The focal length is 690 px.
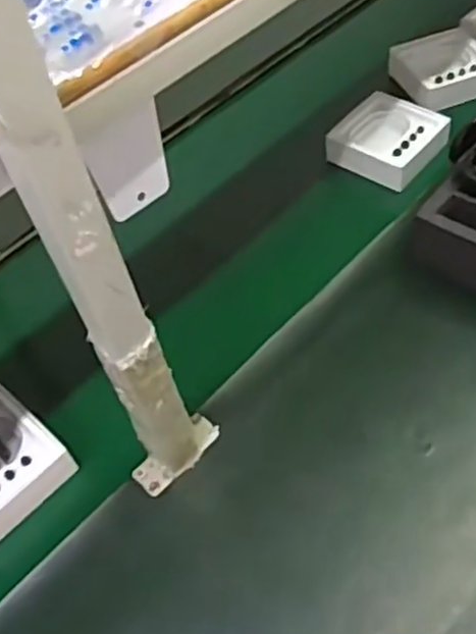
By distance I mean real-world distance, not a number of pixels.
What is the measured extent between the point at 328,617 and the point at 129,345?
36.5cm

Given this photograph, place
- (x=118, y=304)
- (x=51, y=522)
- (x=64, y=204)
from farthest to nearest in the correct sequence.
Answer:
(x=51, y=522) > (x=118, y=304) > (x=64, y=204)

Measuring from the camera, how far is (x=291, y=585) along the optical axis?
73.9 cm

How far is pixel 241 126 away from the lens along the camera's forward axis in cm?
122.0

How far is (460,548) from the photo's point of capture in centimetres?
71.1

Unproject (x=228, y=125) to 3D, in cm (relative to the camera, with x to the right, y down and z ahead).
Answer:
(-1.4, -33.6, 121.1)

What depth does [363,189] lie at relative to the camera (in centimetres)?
104.1

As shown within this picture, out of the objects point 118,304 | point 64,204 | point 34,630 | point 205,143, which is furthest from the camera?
point 205,143

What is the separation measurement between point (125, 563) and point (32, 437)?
0.567ft

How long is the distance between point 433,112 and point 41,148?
2.532 ft

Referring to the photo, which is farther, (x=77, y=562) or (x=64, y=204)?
(x=77, y=562)

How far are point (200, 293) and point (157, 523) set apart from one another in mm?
350

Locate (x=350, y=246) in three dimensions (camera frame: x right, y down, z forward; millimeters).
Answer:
(163, -103, 991)

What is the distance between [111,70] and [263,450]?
0.454 metres

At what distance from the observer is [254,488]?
774mm

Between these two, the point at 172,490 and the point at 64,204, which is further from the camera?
the point at 172,490

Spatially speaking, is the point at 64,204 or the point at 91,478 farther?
the point at 91,478

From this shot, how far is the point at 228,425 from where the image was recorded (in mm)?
796

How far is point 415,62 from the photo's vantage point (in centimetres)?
112.8

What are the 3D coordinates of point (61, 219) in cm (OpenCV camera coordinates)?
(-11.6, -6.5, 46.8)

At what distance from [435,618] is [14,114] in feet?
1.980

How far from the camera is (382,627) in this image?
2.303ft

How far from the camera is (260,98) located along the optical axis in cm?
124.9
